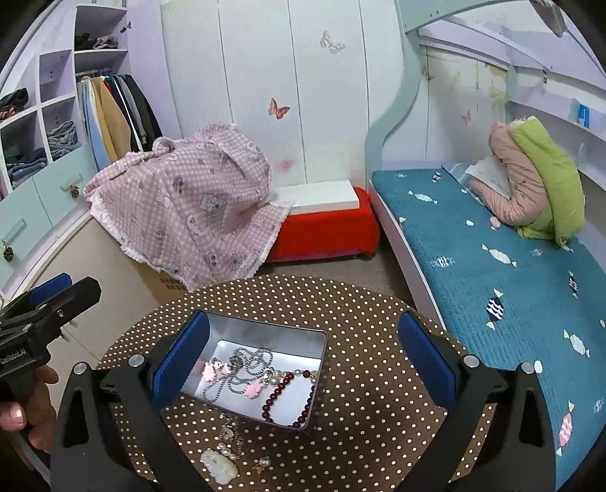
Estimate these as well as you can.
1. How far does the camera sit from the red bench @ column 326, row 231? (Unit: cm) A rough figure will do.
Maybe 123cm.
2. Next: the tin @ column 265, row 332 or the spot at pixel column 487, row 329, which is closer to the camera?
The tin @ column 265, row 332, it seems.
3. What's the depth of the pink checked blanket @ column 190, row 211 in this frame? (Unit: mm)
Approximately 745mm.
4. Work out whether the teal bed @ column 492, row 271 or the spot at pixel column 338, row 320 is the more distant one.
The teal bed @ column 492, row 271 is the farther one.
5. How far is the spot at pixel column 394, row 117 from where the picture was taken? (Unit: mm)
Roughly 1144mm.
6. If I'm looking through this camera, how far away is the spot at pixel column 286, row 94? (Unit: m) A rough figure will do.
It's roughly 1.11m from the lens.
